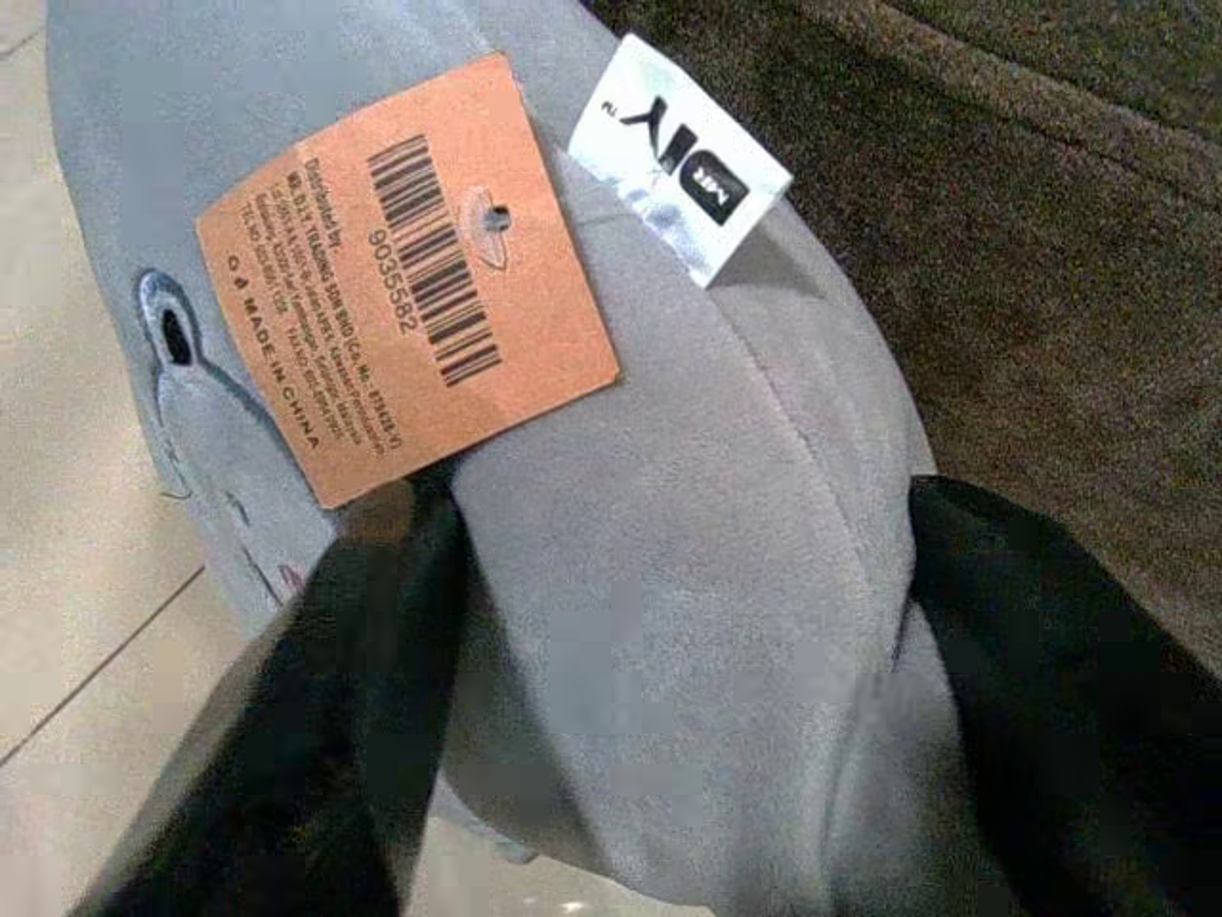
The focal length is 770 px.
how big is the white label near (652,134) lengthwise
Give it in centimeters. ~2.2 cm
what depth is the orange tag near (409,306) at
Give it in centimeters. ~8.4 cm
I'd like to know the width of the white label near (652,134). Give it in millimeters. ~13 mm
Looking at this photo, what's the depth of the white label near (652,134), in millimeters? ~78 mm
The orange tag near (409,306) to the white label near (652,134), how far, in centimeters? ~3.1 cm
